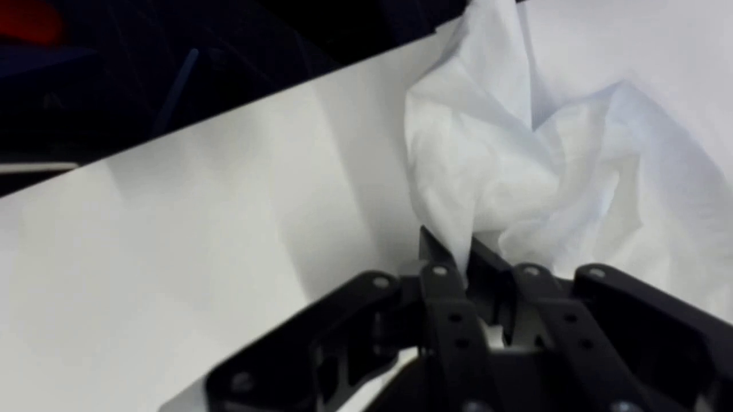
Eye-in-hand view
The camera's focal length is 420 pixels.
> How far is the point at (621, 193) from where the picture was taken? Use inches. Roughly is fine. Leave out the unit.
7
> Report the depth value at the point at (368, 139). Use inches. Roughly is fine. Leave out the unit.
7
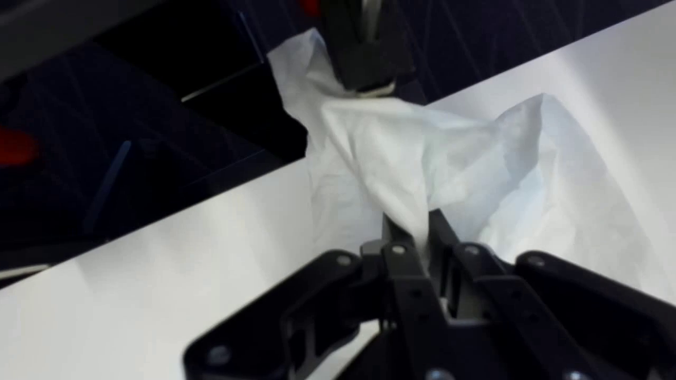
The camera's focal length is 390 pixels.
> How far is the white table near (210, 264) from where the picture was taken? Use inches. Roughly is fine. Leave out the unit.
9
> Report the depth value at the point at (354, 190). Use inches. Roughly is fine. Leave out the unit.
8
